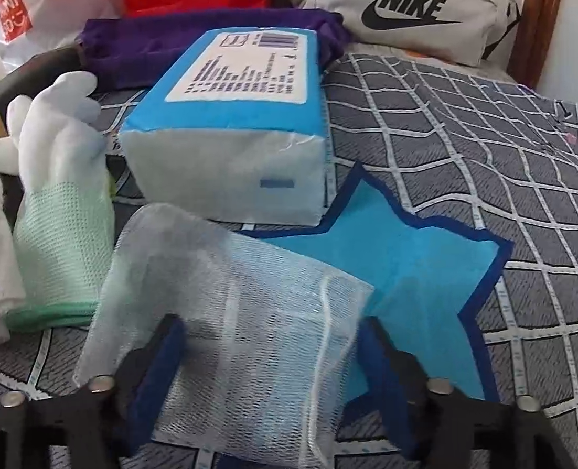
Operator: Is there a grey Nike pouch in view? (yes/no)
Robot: Yes.
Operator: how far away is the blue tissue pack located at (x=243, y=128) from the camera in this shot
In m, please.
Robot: About 0.119 m.
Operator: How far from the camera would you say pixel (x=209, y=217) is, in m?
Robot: About 0.158 m.
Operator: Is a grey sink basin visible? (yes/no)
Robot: No.
